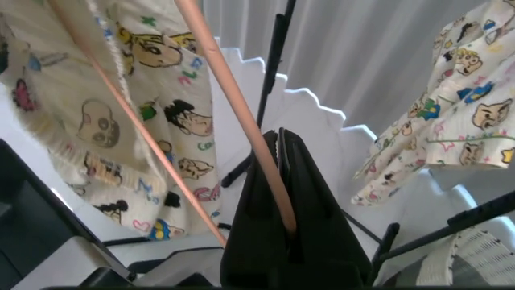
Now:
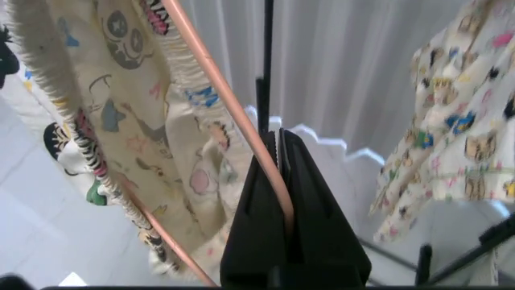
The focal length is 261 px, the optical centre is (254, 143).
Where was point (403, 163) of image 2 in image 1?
[402, 131]
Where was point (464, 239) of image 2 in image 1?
[430, 222]
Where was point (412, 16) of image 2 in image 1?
out of view
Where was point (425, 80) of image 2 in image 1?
[448, 53]
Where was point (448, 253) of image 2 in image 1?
[413, 233]
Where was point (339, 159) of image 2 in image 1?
[335, 127]
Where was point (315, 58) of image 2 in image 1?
[339, 17]
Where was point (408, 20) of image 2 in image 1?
out of view
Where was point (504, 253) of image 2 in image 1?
[468, 236]
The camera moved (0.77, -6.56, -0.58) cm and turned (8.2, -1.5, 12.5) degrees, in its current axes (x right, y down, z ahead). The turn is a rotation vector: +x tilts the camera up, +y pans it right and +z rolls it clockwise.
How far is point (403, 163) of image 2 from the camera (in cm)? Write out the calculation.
Match in image 1: (402, 131)
Lens distortion: small
Without the rotation = (402, 131) rotated by (-8.2, 1.5, -12.5) degrees = (408, 135)
Shift in y = 135 − 163 = -28 px
Pixels from centre = 135 − 143 = -8 px
Depth = (focal length × move down − pixels from centre × move ahead) / shift = (261 × (-6.56) − (-8) × (-0.58)) / (-28) = (-1712.16 − 4.64) / (-28) = -1716.8 / (-28) = 61.3 cm
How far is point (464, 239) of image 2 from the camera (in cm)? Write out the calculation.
Match in image 1: (430, 222)
Lens distortion: too large to triangulate
Estimated depth ≈ 110.7 cm
